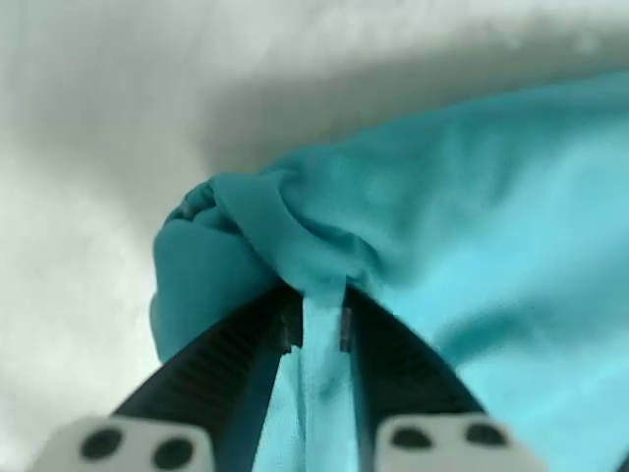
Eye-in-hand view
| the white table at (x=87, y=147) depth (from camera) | 13.7 centimetres |
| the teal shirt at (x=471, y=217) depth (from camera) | 12.6 centimetres |
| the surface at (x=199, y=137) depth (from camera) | 13.3 centimetres |
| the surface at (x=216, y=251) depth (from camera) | 13.1 centimetres |
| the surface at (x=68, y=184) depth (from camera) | 14.3 centimetres |
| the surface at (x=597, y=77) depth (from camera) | 11.6 centimetres |
